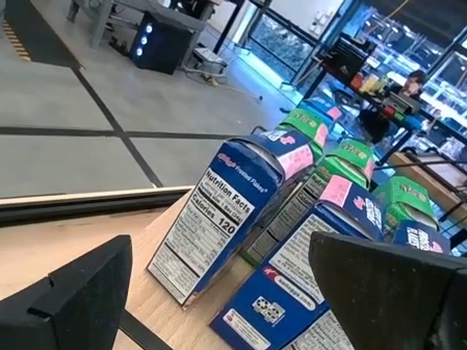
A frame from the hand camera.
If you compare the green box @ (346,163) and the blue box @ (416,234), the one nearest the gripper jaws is the blue box.
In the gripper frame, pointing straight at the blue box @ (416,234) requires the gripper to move down.
